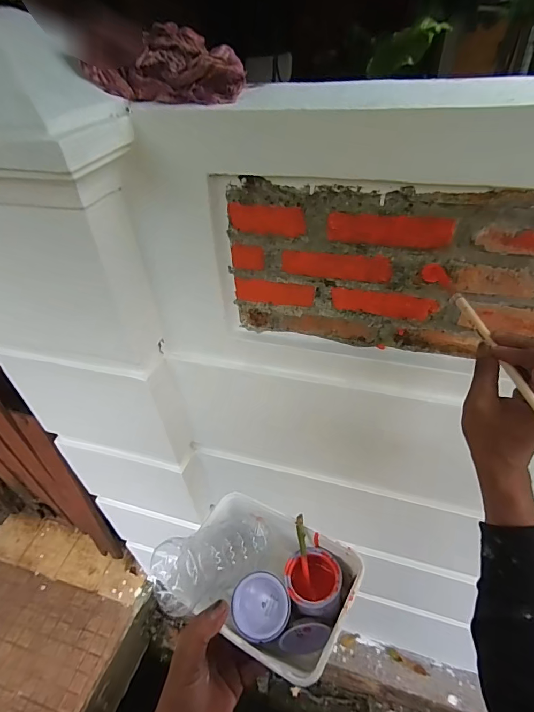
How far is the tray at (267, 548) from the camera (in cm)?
39.7
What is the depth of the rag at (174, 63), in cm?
48.4
